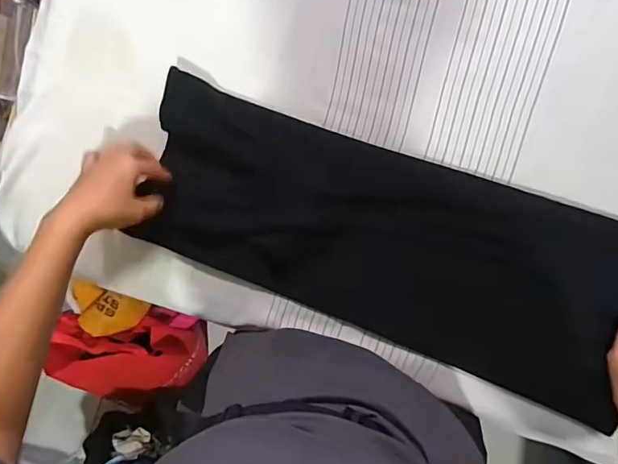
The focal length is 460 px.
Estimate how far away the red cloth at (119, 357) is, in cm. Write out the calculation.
Endpoints: (46, 359), (208, 350)
True span: about 40.3 cm
Apparent span = sqrt((208 - 46)^2 + (359 - 350)^2) = 162 px
Distance = focal length * true span / apparent span = 460 * 40.3 / 162 = 114.4 cm
